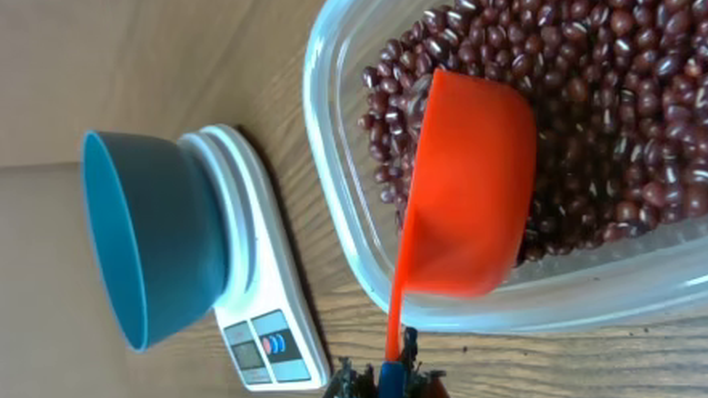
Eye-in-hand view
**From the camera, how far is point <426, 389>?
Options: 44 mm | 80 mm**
80 mm

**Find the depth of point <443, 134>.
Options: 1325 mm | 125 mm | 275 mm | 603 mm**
125 mm

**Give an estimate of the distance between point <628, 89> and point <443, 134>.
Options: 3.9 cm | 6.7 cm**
6.7 cm

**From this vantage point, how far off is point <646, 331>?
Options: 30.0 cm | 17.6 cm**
17.6 cm

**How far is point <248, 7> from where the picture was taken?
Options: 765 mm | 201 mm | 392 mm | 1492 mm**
392 mm

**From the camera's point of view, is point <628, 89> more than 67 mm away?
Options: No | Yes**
Yes

